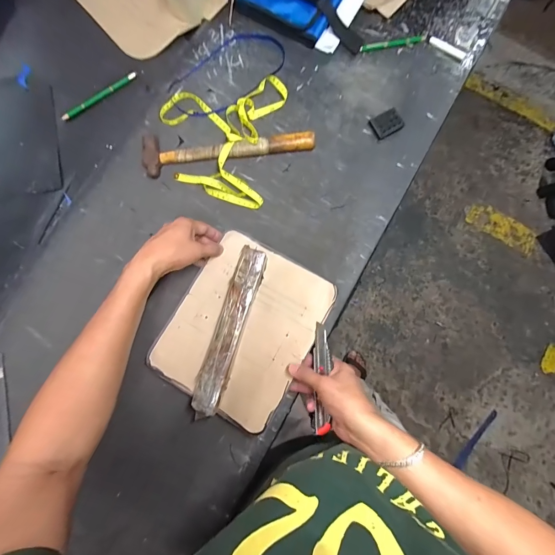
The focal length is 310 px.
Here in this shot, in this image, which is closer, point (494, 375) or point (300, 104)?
point (300, 104)

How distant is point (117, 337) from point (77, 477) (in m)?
0.15

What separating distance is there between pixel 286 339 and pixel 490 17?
0.81 metres

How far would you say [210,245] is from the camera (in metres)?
0.49

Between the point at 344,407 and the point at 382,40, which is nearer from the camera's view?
the point at 344,407

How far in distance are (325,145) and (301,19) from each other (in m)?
0.25

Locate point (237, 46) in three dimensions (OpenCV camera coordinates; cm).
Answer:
(-7.8, -45.4, 61.9)

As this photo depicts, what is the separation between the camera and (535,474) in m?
1.32

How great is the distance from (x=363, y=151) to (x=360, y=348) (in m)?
0.99

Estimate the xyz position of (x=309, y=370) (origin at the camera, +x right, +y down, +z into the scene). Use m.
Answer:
(0.046, 0.133, 0.453)

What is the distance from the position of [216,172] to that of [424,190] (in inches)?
51.43

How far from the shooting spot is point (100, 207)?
0.55 metres

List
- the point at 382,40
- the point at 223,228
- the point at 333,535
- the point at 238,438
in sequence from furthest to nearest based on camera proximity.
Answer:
1. the point at 382,40
2. the point at 223,228
3. the point at 238,438
4. the point at 333,535

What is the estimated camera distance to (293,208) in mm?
565

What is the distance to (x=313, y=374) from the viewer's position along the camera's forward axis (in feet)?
1.46

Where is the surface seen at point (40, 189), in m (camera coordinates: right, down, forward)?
(-0.435, -0.161, 0.577)

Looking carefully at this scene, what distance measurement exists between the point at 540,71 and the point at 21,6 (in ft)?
6.98

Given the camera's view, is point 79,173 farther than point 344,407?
Yes

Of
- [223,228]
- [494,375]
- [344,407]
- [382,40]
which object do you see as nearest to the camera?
[344,407]

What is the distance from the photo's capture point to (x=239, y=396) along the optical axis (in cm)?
48.8

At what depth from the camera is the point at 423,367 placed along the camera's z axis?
1.42 metres

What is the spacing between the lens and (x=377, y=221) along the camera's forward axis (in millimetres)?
561

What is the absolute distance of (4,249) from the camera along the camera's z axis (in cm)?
55.6
